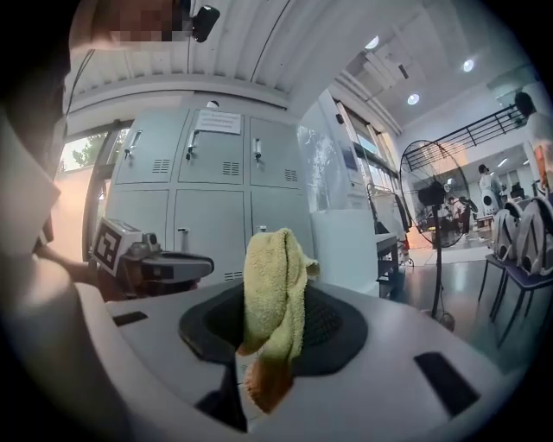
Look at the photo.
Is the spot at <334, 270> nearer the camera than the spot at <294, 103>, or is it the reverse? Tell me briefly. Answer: It's the spot at <334, 270>.
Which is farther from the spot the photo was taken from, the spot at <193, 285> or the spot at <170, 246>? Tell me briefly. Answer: I'd go with the spot at <170, 246>.
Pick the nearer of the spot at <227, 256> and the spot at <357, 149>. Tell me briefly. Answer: Closer: the spot at <227, 256>
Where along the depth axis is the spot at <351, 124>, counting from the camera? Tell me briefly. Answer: Roughly 2.198 metres.
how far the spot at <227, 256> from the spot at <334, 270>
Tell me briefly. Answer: I get 0.516 metres.
